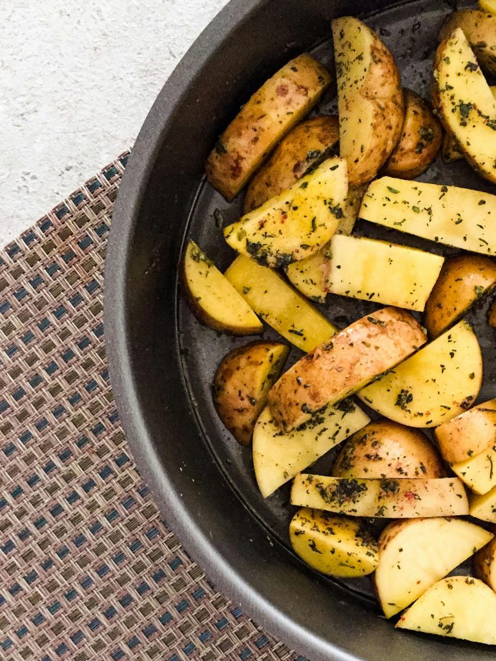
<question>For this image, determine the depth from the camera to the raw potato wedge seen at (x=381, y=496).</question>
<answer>37.1cm</answer>
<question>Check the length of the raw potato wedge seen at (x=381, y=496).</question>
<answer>6.2cm</answer>
